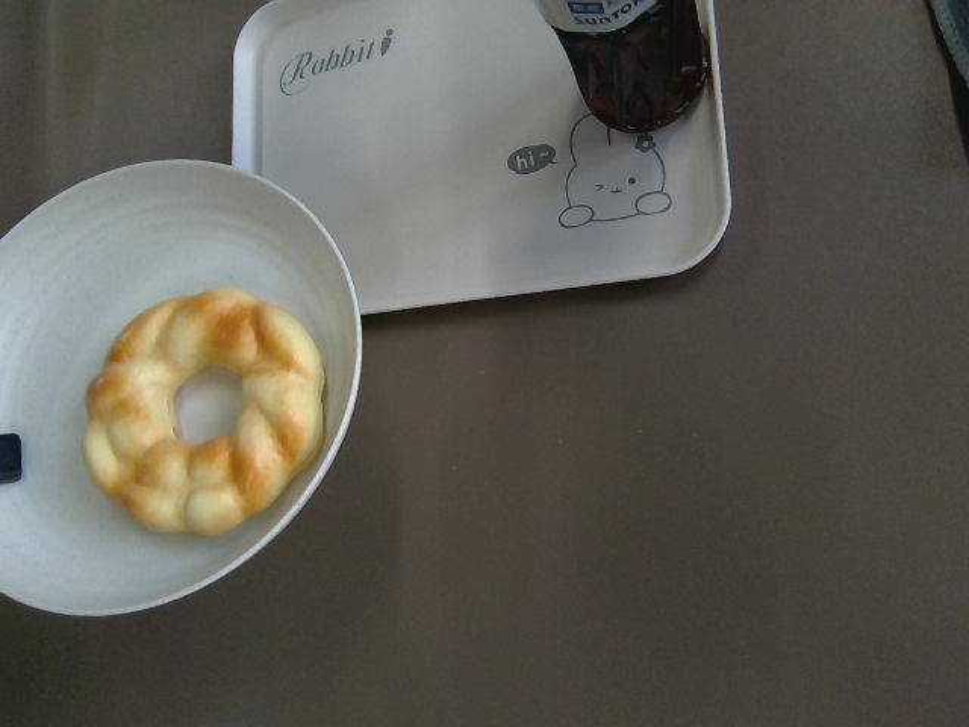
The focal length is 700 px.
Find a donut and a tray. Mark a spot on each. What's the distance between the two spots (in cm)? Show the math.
Donut: pixel (179, 485), depth ≈ 27.1 cm
Tray: pixel (429, 124), depth ≈ 41.8 cm
Offset across the image ≈ 20.7 cm
Depth offset = 41.8 − 27.1 = 14.7 cm
Total distance = √(offset across the image² + depth offset²) = √(20.7² + 14.7²) = 25.4 cm
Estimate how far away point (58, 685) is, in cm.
48.1
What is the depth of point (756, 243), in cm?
34.3
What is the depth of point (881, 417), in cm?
31.5
